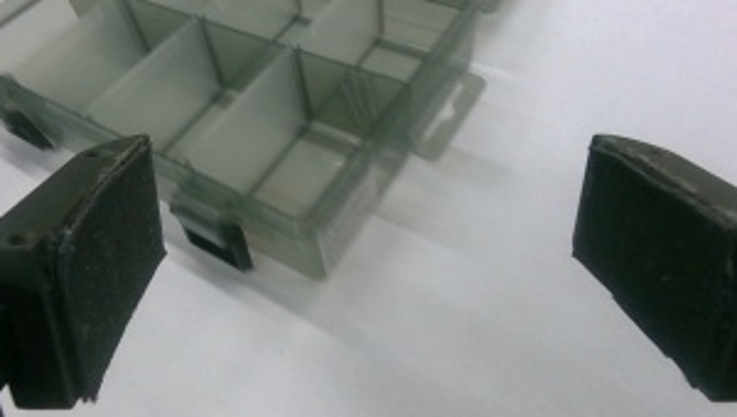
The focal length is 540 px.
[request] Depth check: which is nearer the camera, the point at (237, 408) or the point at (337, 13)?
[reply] Should be the point at (237, 408).
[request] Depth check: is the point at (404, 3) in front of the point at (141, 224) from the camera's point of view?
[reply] no
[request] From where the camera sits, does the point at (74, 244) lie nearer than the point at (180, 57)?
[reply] yes
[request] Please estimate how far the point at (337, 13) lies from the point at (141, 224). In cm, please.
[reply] 15.1 centimetres or so.
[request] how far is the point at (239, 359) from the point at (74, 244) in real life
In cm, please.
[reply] Roughly 11.3 centimetres.
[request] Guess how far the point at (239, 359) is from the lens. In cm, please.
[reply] That's 17.2 centimetres.
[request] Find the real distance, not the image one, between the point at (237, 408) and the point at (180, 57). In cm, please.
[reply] They're about 13.6 centimetres apart.
